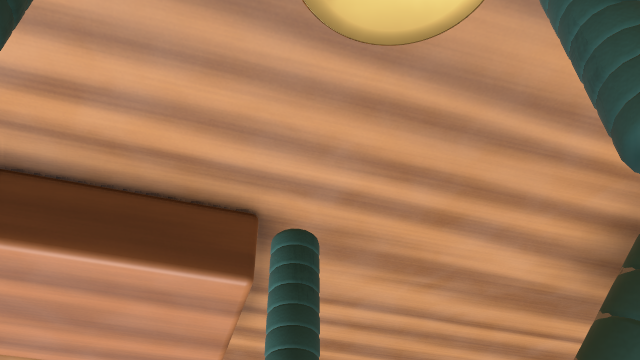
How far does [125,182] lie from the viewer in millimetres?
396

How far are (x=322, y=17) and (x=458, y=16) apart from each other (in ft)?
0.141

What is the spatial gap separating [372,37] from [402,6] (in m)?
0.014

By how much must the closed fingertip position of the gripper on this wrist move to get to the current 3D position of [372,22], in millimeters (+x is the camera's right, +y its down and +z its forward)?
(22, -29, 59)

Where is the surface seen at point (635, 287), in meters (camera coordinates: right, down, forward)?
(0.033, 0.011, 0.062)

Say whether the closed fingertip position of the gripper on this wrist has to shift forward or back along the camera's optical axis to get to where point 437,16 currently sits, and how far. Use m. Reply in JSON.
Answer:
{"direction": "forward", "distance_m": 0.058}

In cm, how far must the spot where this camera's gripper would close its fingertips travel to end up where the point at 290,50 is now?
19.4

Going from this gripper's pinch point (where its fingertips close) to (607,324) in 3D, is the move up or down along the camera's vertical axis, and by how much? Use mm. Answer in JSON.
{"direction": "down", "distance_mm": 36}

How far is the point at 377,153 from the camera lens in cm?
37.5

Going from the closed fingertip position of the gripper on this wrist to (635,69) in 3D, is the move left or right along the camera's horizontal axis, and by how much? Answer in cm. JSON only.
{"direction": "right", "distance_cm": 4.7}

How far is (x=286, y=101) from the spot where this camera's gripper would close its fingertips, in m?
0.216

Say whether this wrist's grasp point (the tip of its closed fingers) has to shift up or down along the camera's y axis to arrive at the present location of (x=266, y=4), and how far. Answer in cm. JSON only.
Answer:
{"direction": "up", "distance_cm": 6.6}

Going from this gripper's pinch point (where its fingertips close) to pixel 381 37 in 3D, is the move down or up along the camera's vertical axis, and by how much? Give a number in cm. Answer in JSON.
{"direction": "up", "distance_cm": 2.5}

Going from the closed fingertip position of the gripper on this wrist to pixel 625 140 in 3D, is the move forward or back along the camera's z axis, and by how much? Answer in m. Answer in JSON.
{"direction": "back", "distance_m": 0.052}

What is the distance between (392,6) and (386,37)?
11 millimetres

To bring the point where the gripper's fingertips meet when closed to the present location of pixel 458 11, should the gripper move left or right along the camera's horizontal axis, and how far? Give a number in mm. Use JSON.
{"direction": "right", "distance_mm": 49}

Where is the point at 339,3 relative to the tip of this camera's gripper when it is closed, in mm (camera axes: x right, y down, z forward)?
(12, -33, 54)

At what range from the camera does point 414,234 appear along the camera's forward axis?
44.0 cm

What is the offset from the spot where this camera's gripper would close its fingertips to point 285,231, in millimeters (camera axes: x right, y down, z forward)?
(-4, 36, 37)

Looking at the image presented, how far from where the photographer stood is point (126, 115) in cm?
35.1
